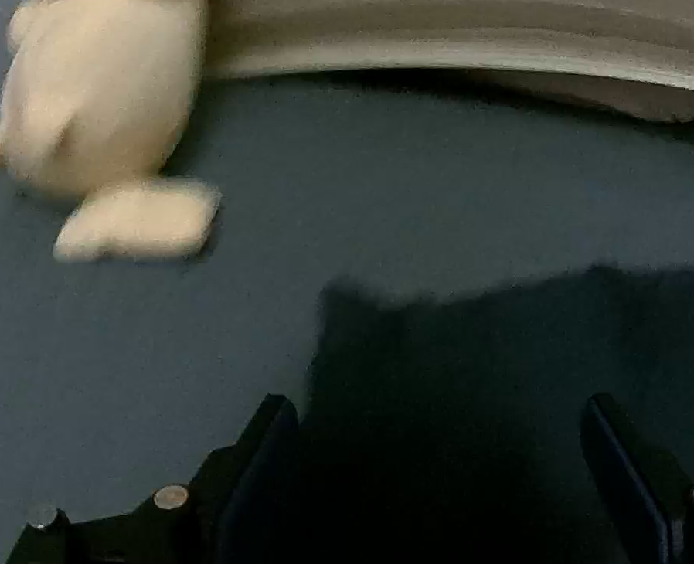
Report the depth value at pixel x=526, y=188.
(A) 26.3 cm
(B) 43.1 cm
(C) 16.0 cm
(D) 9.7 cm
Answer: (B) 43.1 cm
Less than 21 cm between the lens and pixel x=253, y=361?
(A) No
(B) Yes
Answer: (A) No
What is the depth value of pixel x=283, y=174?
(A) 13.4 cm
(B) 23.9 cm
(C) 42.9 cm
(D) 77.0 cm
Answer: (C) 42.9 cm
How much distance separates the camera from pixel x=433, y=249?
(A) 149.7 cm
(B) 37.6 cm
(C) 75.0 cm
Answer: (B) 37.6 cm
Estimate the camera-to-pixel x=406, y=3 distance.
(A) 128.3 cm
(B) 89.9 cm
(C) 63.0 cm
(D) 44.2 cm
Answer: (D) 44.2 cm
